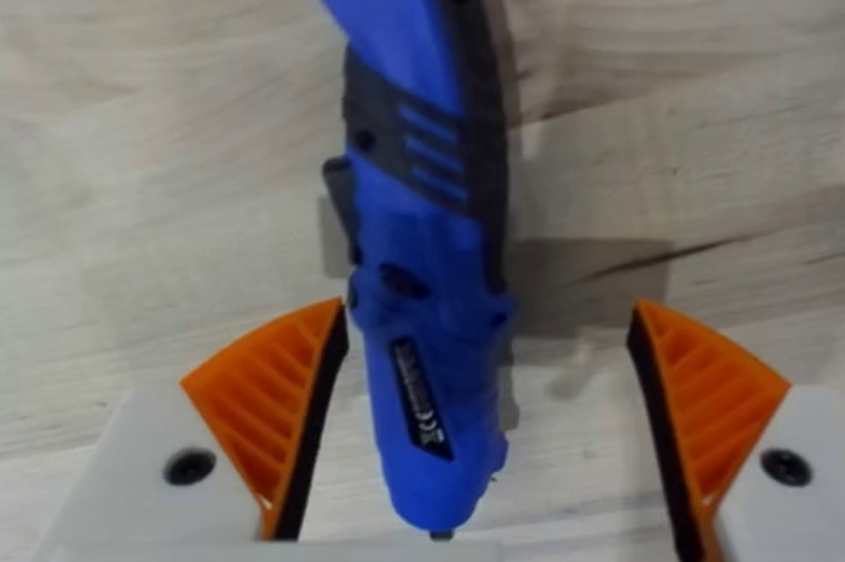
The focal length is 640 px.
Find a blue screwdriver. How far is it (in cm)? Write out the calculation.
Position in the image: (422, 297)
Edge pixels: (353, 270), (504, 267)
Size in pixels = √((504 - 353)² + (270 - 267)²) = 151 px
Real size ≈ 5.0 cm
Depth = focal length × real size / size in pixels = 640 × 5.0 / 151 = 21.2 cm
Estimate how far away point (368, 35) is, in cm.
17.0
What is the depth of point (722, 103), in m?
0.21
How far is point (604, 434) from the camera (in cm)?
27.6
